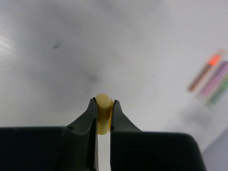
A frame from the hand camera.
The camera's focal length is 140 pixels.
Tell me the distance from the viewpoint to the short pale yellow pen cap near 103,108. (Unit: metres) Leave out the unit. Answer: 0.129
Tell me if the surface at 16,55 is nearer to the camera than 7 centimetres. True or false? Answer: False
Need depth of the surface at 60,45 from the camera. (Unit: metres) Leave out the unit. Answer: 0.166
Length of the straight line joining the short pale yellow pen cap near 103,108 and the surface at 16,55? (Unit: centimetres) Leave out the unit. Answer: 11.3
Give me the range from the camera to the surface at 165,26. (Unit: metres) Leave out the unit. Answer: 0.220
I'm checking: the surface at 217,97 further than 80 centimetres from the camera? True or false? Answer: False
